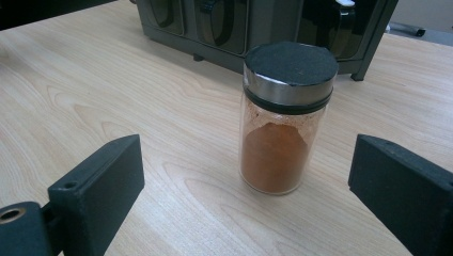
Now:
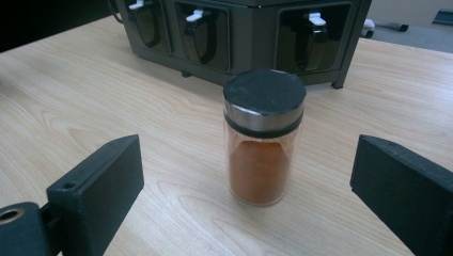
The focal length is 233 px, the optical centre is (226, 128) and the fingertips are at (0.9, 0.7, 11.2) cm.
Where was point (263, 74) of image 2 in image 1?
[289, 46]
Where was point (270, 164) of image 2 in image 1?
[290, 146]
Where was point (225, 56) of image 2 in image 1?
[242, 37]
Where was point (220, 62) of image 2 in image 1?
[236, 44]
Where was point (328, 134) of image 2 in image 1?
[348, 126]
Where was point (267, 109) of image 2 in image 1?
[295, 80]
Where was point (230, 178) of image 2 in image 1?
[242, 163]
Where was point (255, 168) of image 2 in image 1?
[273, 149]
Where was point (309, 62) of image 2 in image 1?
[332, 47]
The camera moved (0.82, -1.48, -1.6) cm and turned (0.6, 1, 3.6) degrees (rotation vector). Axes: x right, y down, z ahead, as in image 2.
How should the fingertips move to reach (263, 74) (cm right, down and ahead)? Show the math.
In image 1: (289, 46)
Lens distortion: small
With the camera's turn undone = (289, 46) rotated by (-0.6, -1, -3.6) degrees = (279, 45)
Disparity in y = 45 - 74 = -29 px
Pixels from centre = 45 - 128 = -83 px
Depth = (focal length · move down - pixels from centre · move ahead) / disparity = (233 · (-1.48) - (-83) · (-1.6)) / (-29) = (-344.84 - 132.8) / (-29) = -477.64 / (-29) = 16.5 cm
Right of the camera = (x - centre x) · depth / focal length = (263 - 226) · 16.5 / 233 = 2.6 cm
Down from the camera = (y - centre y) · depth / focal length = (74 - 128) · 16.5 / 233 = -3.8 cm
Offset = (right, down, depth) - fingertips = (2.6, -3.8, 16.5) - (0.9, 0.7, 11.2) = (1.7, -4.5, 5.3) cm
Would the fingertips close on that exact spot? no
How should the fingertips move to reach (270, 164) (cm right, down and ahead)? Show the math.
In image 1: (290, 146)
Lens distortion: small
With the camera's turn undone = (290, 146) rotated by (-0.6, -1, -3.6) degrees = (287, 144)
Disparity in y = 144 - 164 = -20 px
Pixels from centre = 144 - 128 = 16 px
Depth = (focal length · move down - pixels from centre · move ahead) / disparity = (233 · (-1.48) - 16 · (-1.6)) / (-20) = (-344.84 - (-25.6)) / (-20) = -319.24 / (-20) = 16.0 cm
Right of the camera = (x - centre x) · depth / focal length = (270 - 226) · 16.0 / 233 = 3.0 cm
Down from the camera = (y - centre y) · depth / focal length = (164 - 128) · 16.0 / 233 = 2.5 cm
Offset = (right, down, depth) - fingertips = (3.0, 2.5, 16.0) - (0.9, 0.7, 11.2) = (2.1, 1.8, 4.8) cm
Would the fingertips close on that exact spot? no
